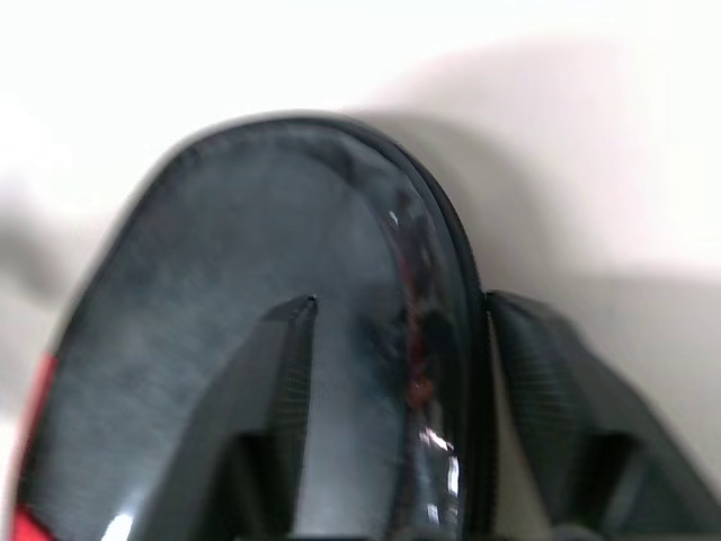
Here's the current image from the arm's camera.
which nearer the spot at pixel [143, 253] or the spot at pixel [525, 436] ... the spot at pixel [525, 436]
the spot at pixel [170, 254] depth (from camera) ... 5.5 inches
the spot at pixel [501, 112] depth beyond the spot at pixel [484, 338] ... 1.1 inches
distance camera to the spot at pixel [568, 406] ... 2.5 inches
